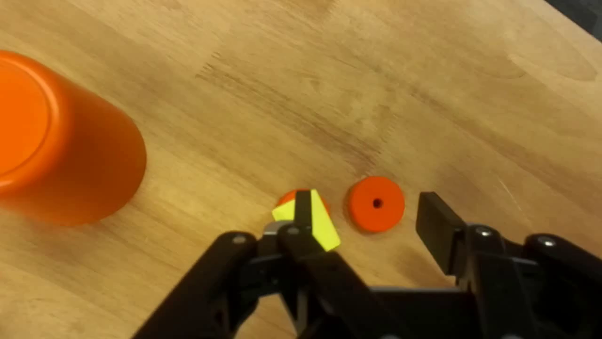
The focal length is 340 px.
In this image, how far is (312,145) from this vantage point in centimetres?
23.8

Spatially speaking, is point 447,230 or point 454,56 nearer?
point 447,230

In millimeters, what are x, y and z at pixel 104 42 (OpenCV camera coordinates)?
(-124, -81, 217)

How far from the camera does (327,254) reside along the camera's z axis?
101 mm

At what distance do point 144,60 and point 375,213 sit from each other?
0.589ft

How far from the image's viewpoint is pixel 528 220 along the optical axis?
0.268 m

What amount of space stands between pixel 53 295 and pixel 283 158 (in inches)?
6.05

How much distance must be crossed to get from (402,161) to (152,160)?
170 millimetres

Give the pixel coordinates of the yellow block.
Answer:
[324,228]

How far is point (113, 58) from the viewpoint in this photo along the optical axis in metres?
0.217

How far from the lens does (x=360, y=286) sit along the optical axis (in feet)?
0.289

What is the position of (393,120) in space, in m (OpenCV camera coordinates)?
(0.067, -0.037, 0.254)

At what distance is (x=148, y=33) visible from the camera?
223 millimetres

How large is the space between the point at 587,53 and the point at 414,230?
230 millimetres

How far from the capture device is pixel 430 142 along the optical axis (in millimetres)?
258

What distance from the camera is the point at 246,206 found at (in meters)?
0.223

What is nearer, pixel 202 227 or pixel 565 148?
pixel 202 227

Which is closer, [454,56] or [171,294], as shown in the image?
[171,294]
